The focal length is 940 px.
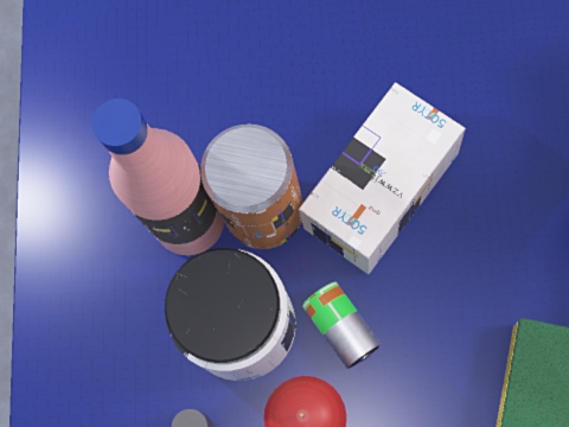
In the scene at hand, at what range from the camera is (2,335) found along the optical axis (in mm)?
1516

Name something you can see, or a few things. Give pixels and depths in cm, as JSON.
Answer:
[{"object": "bottle", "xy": [157, 179], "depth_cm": 62.2}, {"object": "box", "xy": [382, 178], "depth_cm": 71.7}, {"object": "sponge", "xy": [550, 395], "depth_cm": 69.4}]

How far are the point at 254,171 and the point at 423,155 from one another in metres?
0.139

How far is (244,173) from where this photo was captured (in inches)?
26.18

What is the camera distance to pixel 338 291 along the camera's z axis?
734mm

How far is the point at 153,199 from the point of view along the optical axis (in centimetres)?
63.6

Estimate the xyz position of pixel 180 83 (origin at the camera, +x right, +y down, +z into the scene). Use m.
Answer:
(-0.090, -0.112, 0.821)

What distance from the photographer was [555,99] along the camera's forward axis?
787 millimetres

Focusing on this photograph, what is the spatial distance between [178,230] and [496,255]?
25.6 centimetres

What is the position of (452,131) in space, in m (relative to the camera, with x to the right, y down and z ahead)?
(0.128, -0.063, 0.722)

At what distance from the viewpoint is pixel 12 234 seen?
5.116 ft

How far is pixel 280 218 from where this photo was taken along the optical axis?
70.4 cm

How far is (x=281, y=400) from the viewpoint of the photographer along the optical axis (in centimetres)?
69.0
